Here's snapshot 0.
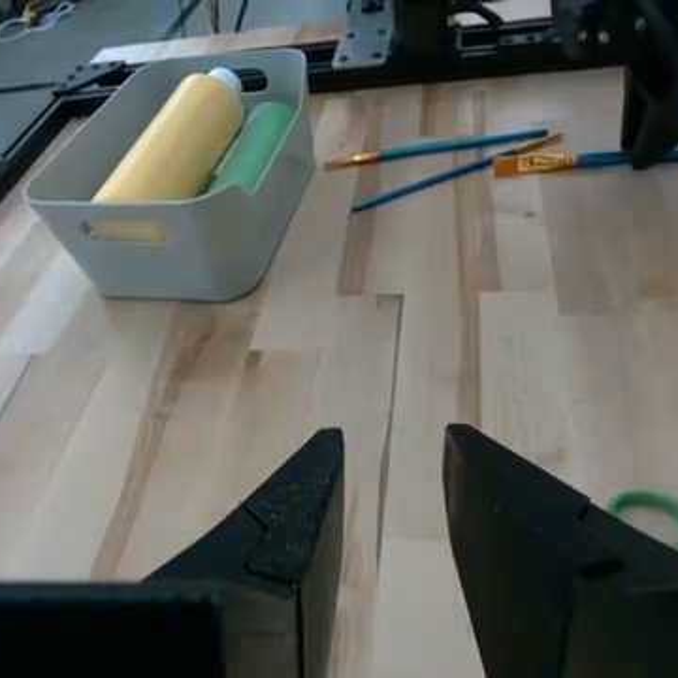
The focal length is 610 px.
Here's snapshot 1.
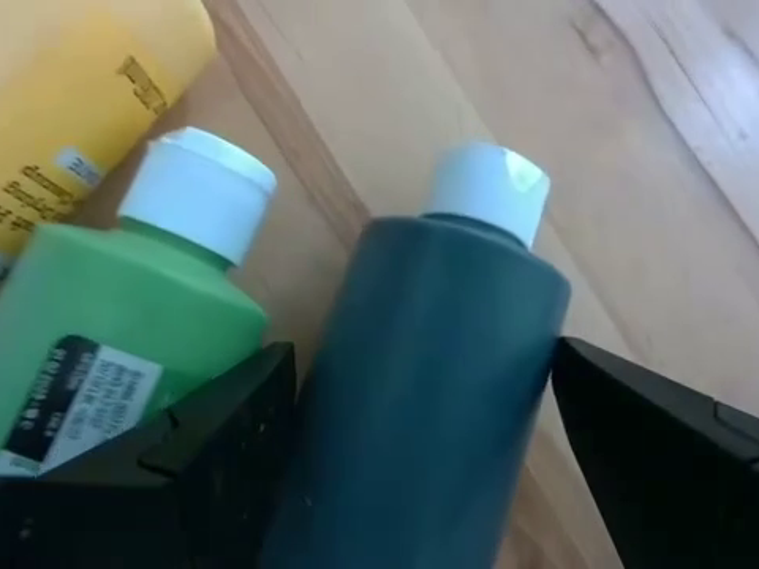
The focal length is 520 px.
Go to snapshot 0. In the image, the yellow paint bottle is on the left.
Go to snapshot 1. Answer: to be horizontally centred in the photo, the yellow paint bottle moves right.
